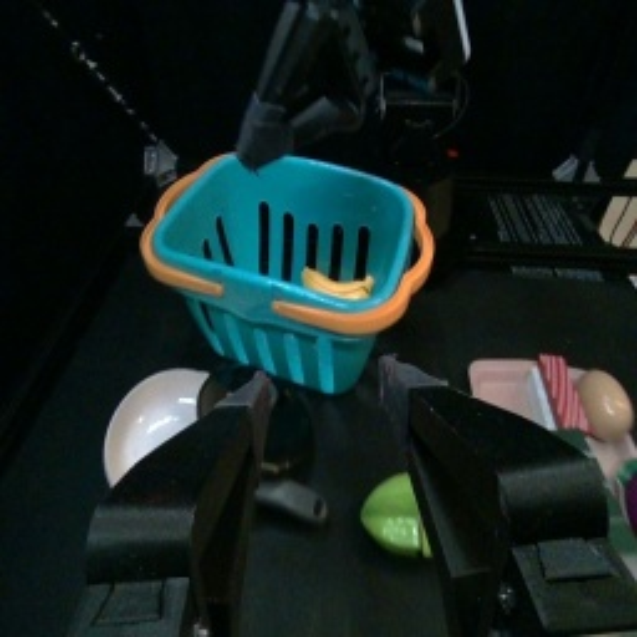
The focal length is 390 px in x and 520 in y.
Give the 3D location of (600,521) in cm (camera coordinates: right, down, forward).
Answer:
(5.2, 2.8, 7.2)

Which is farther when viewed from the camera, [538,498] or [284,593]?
[284,593]

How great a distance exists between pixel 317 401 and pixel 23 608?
0.276 meters

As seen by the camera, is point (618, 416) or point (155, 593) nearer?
point (155, 593)

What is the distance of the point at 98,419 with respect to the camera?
0.396 metres

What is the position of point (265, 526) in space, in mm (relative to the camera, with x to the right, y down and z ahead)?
(-49, 136, 343)

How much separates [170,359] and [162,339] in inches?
1.12

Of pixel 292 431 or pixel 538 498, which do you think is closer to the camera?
pixel 538 498

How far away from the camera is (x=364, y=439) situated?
396 millimetres

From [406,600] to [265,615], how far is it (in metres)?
0.113

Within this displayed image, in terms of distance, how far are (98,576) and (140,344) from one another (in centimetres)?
42.5

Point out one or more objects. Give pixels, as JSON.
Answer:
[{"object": "teal basket", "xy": [297, 272]}]

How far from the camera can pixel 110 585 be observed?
0.068m

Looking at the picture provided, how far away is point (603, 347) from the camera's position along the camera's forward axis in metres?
0.478

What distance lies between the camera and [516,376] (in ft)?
1.435

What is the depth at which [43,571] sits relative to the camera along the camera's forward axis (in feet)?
1.029

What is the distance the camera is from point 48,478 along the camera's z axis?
0.358 metres

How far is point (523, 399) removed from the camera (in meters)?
0.426
